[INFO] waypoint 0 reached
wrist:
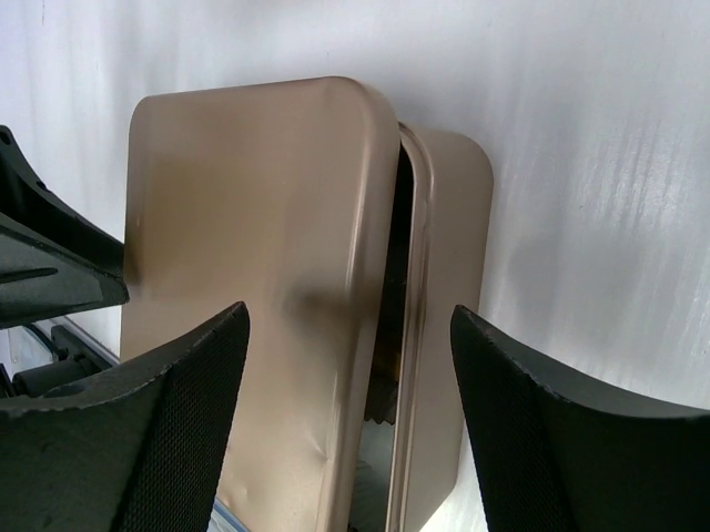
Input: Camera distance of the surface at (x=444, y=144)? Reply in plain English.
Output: It's 151 millimetres away.
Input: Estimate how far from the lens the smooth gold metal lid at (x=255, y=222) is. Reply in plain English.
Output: The smooth gold metal lid at (x=255, y=222) sits about 166 millimetres away.
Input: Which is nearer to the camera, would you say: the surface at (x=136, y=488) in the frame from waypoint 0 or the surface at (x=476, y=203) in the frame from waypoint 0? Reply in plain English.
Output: The surface at (x=136, y=488) in the frame from waypoint 0 is closest.
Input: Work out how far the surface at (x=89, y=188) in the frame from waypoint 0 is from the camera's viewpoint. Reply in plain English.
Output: 420 millimetres or so.
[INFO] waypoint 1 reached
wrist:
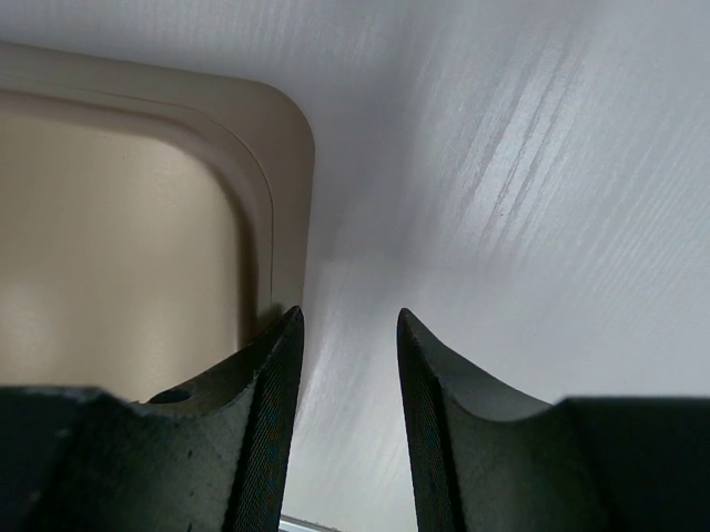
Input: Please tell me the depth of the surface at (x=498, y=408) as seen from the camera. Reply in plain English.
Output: About 70 millimetres from the camera.
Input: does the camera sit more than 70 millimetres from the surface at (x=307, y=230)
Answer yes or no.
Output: Yes.
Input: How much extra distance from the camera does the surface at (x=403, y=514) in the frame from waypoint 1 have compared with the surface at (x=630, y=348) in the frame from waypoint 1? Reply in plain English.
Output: Around 70 millimetres, I think.
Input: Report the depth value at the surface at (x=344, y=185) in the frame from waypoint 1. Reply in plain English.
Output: The surface at (x=344, y=185) in the frame from waypoint 1 sits about 152 millimetres away.
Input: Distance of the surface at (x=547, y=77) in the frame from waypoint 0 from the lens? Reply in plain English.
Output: It's 161 millimetres away.
